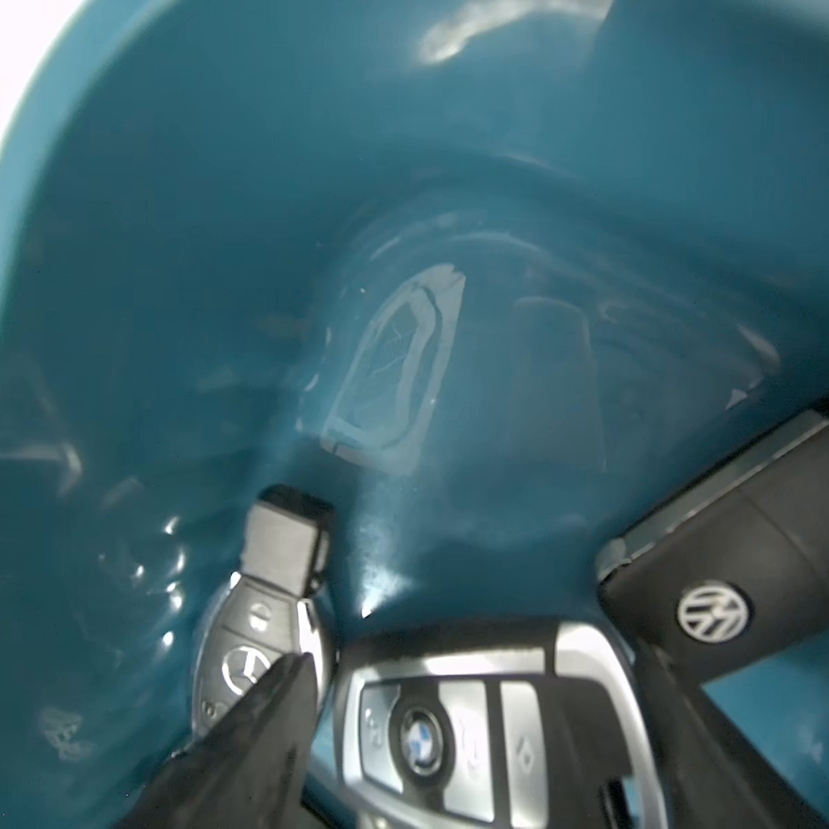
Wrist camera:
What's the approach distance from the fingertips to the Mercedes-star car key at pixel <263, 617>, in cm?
1.6 centimetres.
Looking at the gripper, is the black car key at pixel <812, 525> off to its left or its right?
Right.
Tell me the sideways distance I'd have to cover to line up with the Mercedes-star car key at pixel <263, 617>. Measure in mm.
49 millimetres to the left.
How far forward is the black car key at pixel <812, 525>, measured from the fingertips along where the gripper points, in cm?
0.5 centimetres.
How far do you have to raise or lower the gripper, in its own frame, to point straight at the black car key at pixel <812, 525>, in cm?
3.3 centimetres up.
